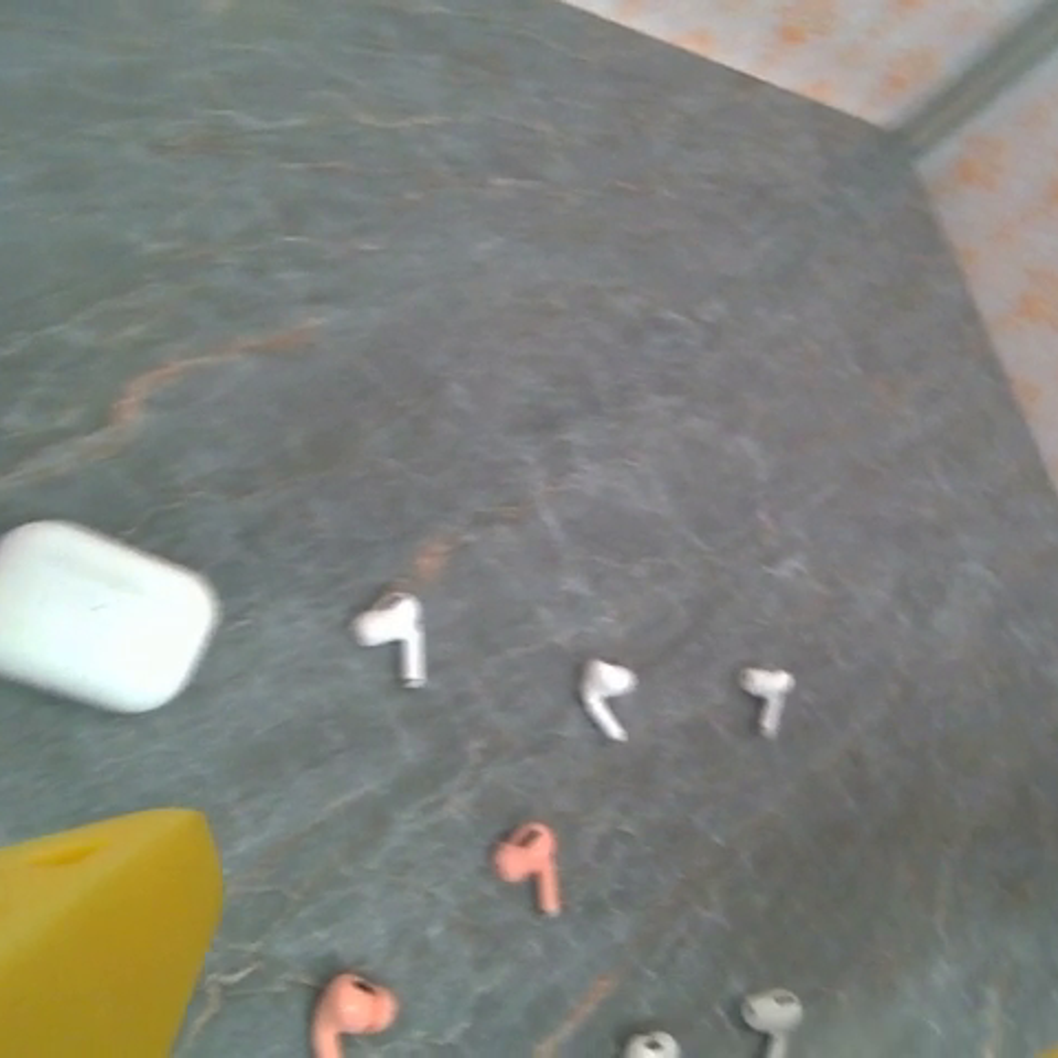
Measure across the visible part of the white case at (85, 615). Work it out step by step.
Actual size ≈ 4.4 cm
Opposite edges: (54, 692), (116, 541)
Size in pixels = √((116 − 54)² + (692 − 541)²) = 163 px
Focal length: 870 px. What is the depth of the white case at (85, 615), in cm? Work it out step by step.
Distance from the camera = focal length × actual size ÷ size in pixels = 870 × 4.4 ÷ 163 = 23.5 cm
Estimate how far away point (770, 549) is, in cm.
45.5
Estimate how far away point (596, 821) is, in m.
0.334
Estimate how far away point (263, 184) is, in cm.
34.8
